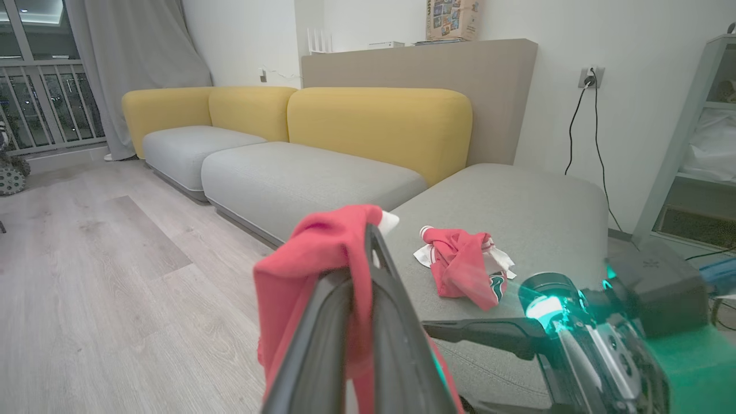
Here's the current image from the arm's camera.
Query: What distance is there between the spot at column 76, row 205 and the spot at column 251, row 227 (meters)? Format: JSON
Result: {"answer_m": 1.37}
Query: Is the spot at column 76, row 205 more than 1 m from where the picture was taken? Format: JSON
Result: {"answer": true}
Query: How far is the spot at column 91, row 397 from where the picture was taken (meters)? Format: JSON
Result: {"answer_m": 0.66}
Query: Depth to the spot at column 54, row 251, please. Answer in meters. Format: JSON
Result: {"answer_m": 1.26}
Query: Find the depth of the spot at column 655, row 123. Answer in meters. Format: JSON
Result: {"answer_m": 1.11}
Query: how far between the spot at column 91, row 397 and the spot at column 54, row 251
Answer in meters. Format: JSON
Result: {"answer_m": 1.01}
Query: Tell me how far into the scene the spot at column 653, row 59 sits, measured from the camera. Answer in meters. Format: JSON
Result: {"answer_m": 1.06}
